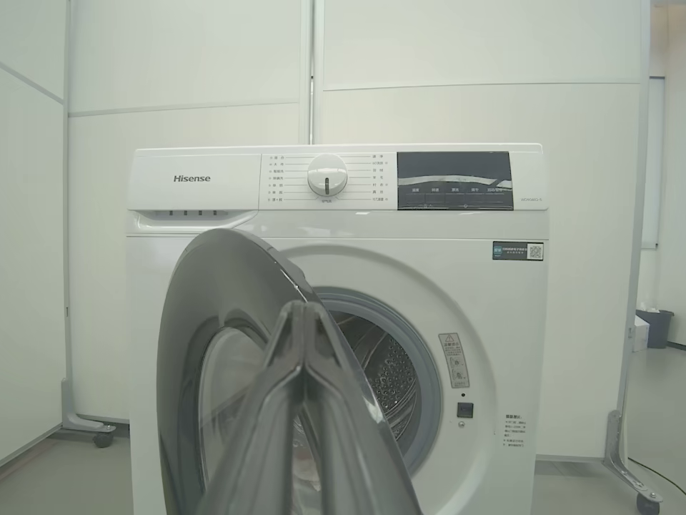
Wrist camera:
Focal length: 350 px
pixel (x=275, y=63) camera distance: 40 inches
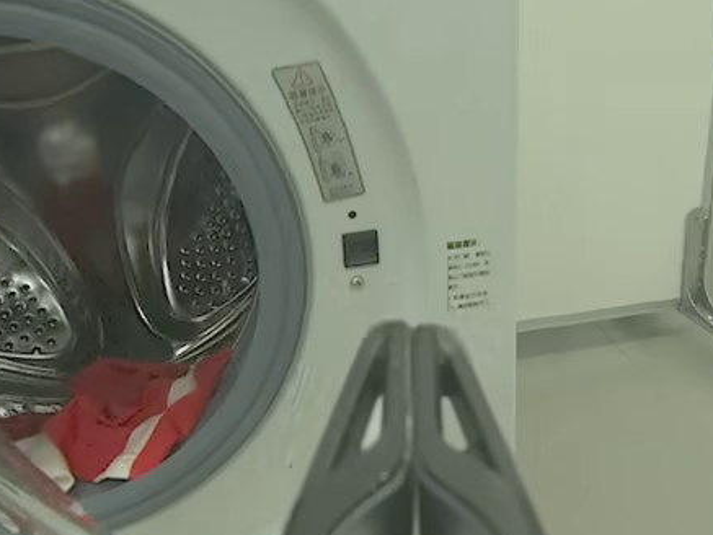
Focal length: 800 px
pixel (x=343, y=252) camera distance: 17 inches
